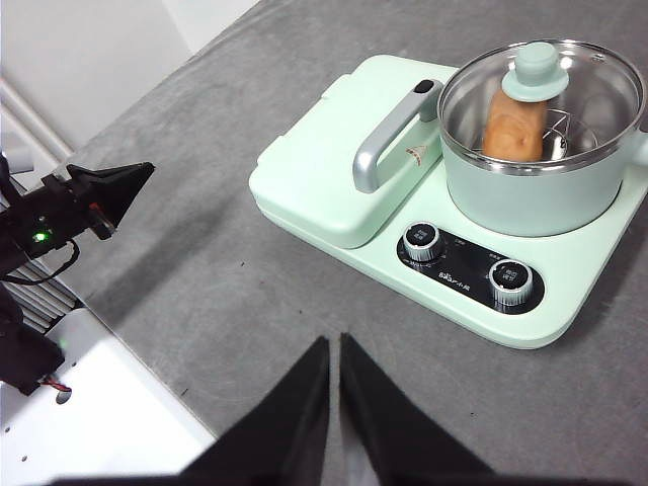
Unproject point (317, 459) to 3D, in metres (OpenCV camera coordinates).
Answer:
(-0.003, 0.047, 0.100)

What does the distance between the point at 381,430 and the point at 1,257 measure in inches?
18.54

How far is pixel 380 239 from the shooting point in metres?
0.447

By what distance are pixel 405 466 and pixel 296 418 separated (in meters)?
0.022

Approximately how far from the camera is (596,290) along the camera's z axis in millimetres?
416

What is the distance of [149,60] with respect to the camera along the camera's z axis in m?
1.477

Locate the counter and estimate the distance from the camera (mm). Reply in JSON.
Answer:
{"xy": [214, 263], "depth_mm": 568}

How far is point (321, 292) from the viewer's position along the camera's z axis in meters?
0.498

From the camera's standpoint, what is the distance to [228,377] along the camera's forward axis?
468mm

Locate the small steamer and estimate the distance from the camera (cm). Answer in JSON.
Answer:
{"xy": [537, 182], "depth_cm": 34.9}

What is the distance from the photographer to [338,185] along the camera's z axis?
461 mm

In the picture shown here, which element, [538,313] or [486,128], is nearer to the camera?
[538,313]

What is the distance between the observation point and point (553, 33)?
2.115 ft

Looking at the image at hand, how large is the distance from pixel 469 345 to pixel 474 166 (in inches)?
6.43

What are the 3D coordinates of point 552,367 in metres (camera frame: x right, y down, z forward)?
(0.186, 0.106, 0.387)

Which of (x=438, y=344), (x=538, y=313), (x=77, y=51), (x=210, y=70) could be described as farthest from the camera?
(x=77, y=51)

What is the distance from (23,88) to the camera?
4.176 ft

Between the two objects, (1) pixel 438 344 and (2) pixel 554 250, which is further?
(1) pixel 438 344

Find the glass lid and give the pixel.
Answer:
[542,101]

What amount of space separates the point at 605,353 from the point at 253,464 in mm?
399
